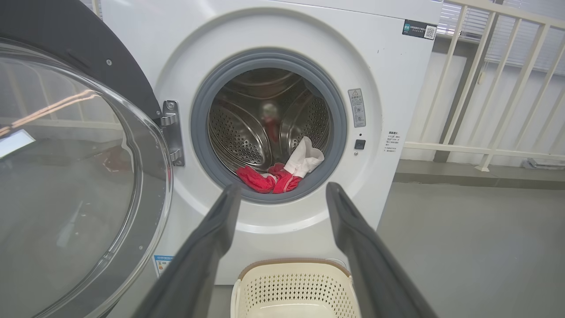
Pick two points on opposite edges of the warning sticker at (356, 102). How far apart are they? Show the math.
Actual span ≈ 8.0 cm
Edges: (354, 89), (361, 126)
Span in the image = √((361 − 354)² + (126 − 89)²) = 38 px
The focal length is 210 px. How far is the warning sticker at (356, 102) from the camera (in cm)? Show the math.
Distance = focal length × actual span / span in the image = 210 × 8.0 / 38 = 44.2 cm
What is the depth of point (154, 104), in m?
0.370
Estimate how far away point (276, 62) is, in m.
0.405
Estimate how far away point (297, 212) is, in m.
0.554
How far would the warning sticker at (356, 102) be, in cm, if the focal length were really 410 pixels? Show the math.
Distance = focal length × actual span / span in the image = 410 × 8.0 / 38 = 86.3 cm
